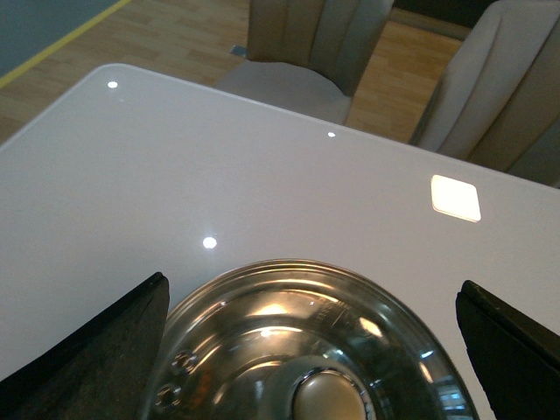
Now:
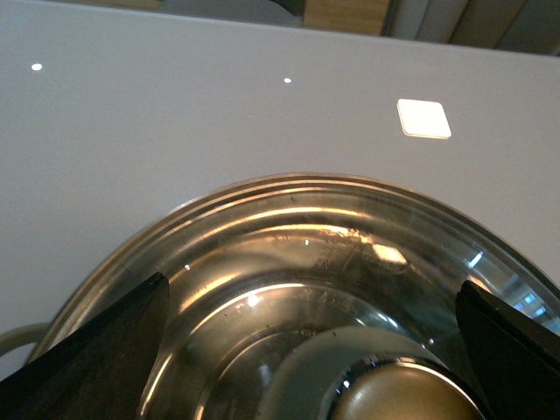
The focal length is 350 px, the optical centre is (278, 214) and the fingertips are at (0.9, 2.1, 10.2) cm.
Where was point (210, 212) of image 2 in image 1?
[253, 273]
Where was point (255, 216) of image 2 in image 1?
[281, 280]
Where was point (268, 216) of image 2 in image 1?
[288, 282]
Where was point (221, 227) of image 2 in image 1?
[258, 283]
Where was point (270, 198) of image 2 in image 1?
[292, 271]
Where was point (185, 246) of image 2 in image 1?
[232, 292]
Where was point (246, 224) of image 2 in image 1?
[273, 284]
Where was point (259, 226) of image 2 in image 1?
[281, 286]
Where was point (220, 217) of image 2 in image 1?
[259, 277]
